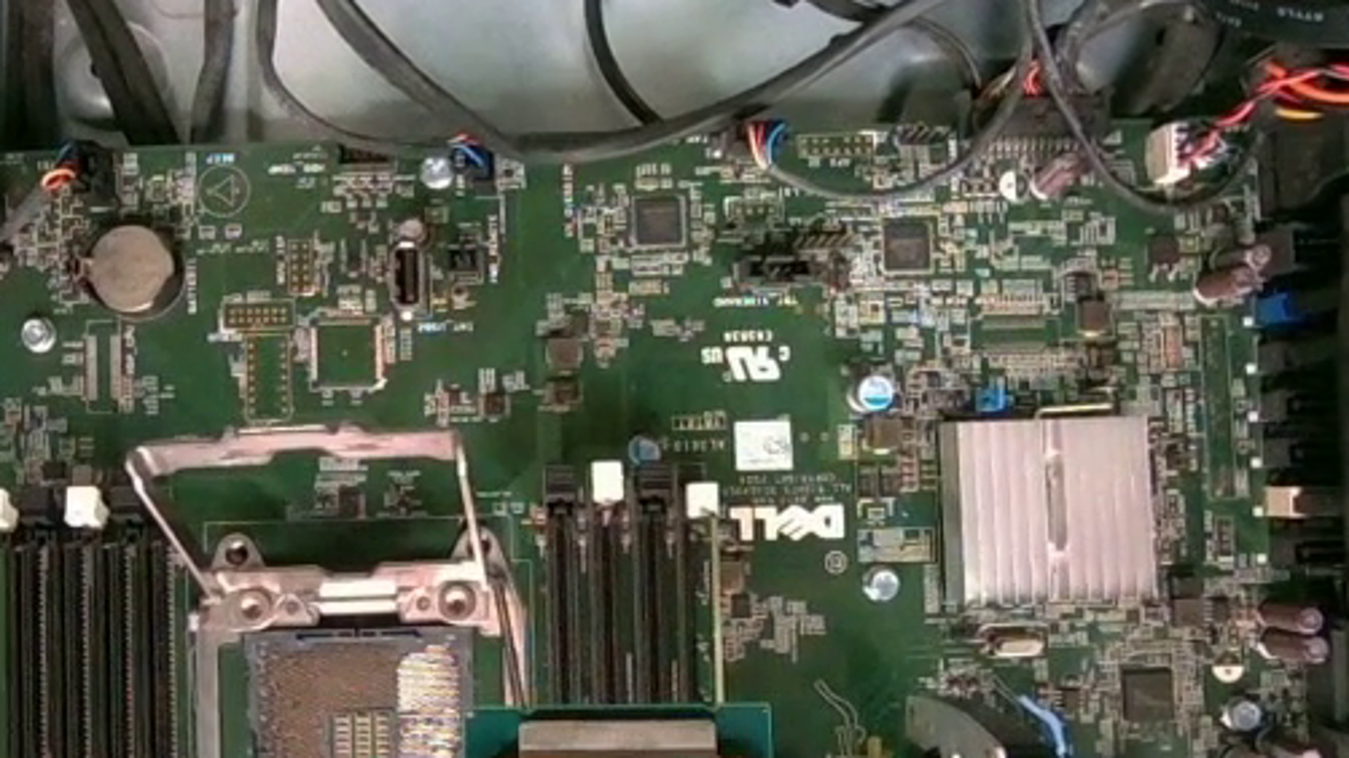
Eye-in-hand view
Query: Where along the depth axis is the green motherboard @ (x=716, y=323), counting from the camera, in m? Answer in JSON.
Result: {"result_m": 0.249}
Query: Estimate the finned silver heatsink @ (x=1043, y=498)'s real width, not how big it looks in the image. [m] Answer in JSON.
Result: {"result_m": 0.046}
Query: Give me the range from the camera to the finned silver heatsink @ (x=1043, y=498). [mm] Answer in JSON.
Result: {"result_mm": 234}
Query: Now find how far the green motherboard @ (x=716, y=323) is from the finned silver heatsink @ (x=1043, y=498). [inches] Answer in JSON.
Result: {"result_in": 3.2}
